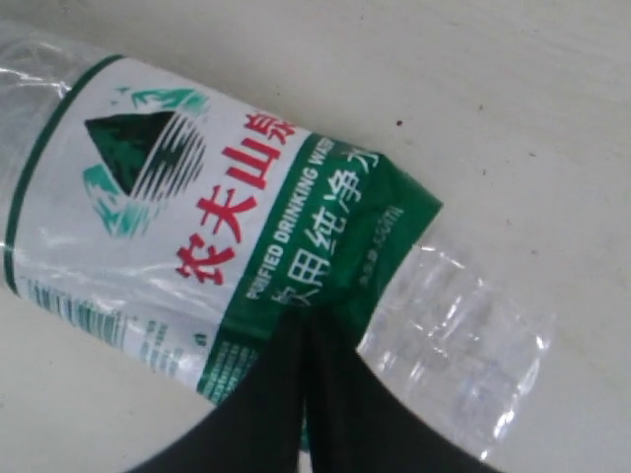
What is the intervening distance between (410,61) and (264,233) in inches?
2.03

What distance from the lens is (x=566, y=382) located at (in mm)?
125

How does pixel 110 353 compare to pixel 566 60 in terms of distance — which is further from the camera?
pixel 110 353

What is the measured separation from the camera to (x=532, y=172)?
4.43 inches

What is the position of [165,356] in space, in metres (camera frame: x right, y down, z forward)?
(-0.034, 0.032, 0.111)

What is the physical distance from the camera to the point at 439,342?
0.130m

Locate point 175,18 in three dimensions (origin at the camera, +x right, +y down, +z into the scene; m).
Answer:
(-0.035, -0.049, 0.123)

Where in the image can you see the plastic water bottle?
(197, 217)

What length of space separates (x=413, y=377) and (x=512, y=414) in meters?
0.027

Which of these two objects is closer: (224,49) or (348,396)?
(348,396)

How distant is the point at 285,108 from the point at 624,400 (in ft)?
0.367

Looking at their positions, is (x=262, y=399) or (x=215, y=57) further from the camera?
(x=215, y=57)

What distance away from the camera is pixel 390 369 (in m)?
0.135

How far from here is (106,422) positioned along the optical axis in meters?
0.170

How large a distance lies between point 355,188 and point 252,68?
0.042 metres

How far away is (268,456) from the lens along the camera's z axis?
0.061 m

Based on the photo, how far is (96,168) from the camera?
0.107 metres

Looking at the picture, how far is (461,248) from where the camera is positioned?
4.78 inches
